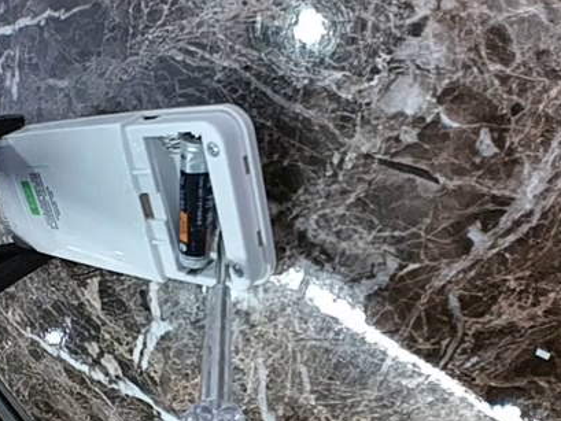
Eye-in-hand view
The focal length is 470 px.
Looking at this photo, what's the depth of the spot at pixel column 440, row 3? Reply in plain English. Somewhere near 11.0 centimeters.
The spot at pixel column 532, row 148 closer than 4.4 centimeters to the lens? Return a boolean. False
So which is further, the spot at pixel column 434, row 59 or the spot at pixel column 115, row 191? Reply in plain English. The spot at pixel column 115, row 191 is further away.
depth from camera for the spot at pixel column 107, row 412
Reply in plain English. It's 20.0 centimeters away.
